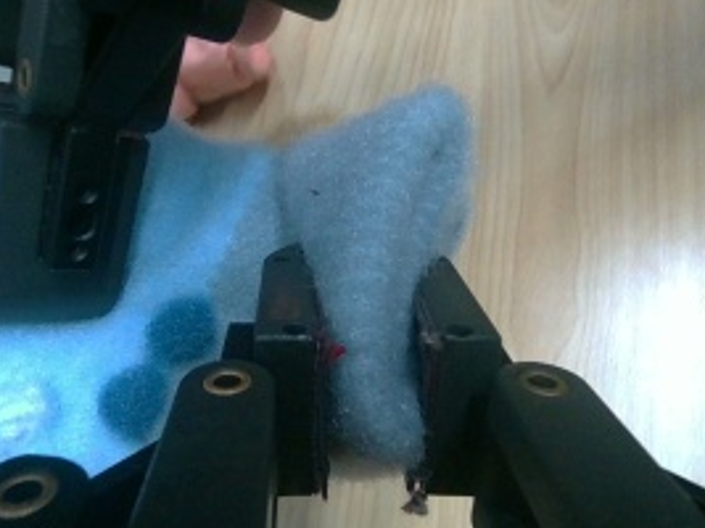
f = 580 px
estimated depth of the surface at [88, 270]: 98 mm.
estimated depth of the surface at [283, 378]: 70 mm.
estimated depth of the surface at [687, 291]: 209 mm.
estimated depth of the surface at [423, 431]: 76 mm.
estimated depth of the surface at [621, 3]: 260 mm.
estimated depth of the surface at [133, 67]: 79 mm.
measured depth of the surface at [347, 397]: 76 mm.
